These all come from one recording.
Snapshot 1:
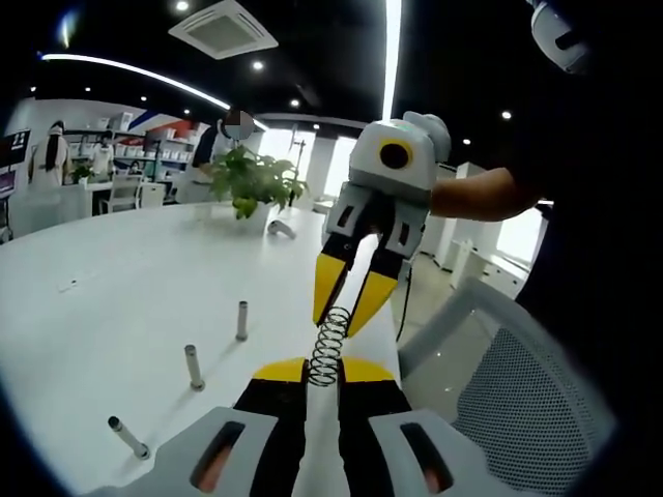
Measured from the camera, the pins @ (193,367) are 0.159 metres away.
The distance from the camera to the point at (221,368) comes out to 0.208 metres.
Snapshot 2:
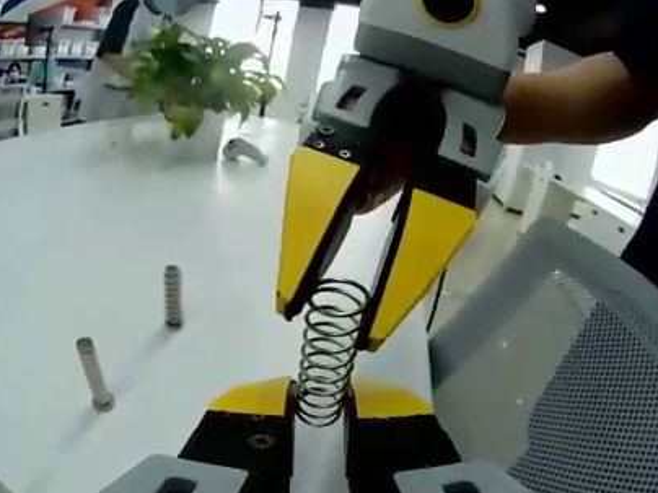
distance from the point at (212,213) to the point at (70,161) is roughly 0.440 metres
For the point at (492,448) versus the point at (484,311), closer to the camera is the point at (492,448).
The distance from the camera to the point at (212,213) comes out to 0.500 metres.
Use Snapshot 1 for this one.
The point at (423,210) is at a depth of 0.177 metres.
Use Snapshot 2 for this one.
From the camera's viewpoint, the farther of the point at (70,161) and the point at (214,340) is the point at (70,161).
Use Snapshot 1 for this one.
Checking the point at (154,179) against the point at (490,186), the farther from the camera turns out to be the point at (154,179).
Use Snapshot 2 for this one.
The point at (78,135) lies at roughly 0.838 metres from the camera.
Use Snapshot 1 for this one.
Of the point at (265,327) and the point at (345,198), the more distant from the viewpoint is the point at (265,327).
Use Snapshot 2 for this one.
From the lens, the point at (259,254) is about 0.418 metres away.
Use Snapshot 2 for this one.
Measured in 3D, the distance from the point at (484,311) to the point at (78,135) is 1.156 metres.
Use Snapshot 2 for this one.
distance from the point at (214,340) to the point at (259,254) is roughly 0.165 metres
